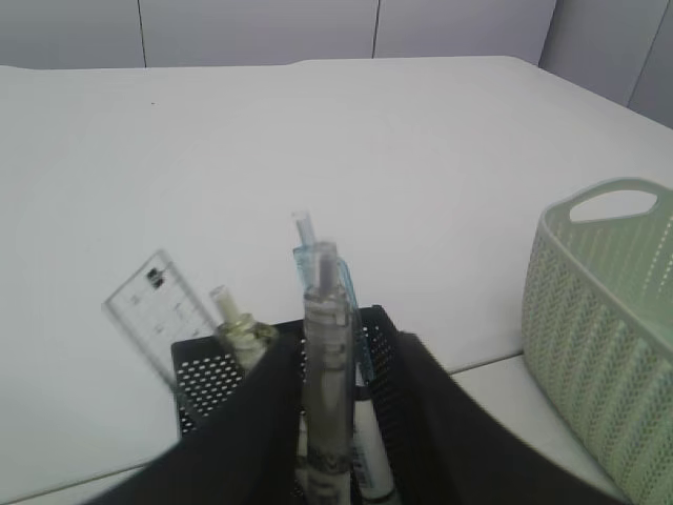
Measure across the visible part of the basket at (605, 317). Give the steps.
True size ≈ 14.6 cm
Edge pixels: (597, 185), (597, 461)
Size in pixels = 461 − 185 = 276 px
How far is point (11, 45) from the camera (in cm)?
73.5
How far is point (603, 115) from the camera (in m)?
0.698
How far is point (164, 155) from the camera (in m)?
0.485
